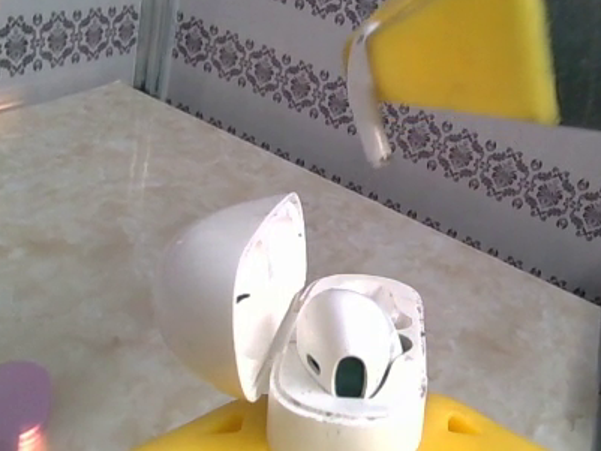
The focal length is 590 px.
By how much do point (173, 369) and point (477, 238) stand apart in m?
0.48

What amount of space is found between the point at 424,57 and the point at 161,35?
0.82 meters

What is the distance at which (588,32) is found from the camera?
0.11 m

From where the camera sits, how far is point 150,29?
86.4 centimetres

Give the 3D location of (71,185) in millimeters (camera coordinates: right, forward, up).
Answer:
(-232, 613, 41)

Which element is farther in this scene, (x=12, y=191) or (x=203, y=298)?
(x=12, y=191)

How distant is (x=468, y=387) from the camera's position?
0.50 meters

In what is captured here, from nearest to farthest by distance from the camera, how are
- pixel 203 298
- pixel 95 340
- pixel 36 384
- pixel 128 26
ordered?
pixel 203 298, pixel 36 384, pixel 95 340, pixel 128 26

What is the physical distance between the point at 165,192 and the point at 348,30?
31.6 cm

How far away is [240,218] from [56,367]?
38.6 cm

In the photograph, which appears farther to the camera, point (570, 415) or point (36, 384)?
point (570, 415)

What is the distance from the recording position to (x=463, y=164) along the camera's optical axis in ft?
2.44

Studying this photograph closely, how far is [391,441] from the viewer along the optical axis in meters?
0.07

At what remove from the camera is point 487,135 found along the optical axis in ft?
2.35

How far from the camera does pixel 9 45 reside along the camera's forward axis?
0.69 metres

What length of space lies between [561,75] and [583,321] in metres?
0.58

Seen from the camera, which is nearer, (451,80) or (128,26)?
(451,80)

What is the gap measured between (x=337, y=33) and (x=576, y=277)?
1.435 feet

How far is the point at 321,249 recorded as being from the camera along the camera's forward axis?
619 millimetres

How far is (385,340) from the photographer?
75 millimetres

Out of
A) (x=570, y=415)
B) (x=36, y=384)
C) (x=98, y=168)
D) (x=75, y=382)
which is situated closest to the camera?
(x=36, y=384)

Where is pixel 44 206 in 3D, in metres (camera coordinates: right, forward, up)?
(-0.242, 0.572, 0.019)

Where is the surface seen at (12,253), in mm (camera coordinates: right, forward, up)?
(-240, 507, -24)
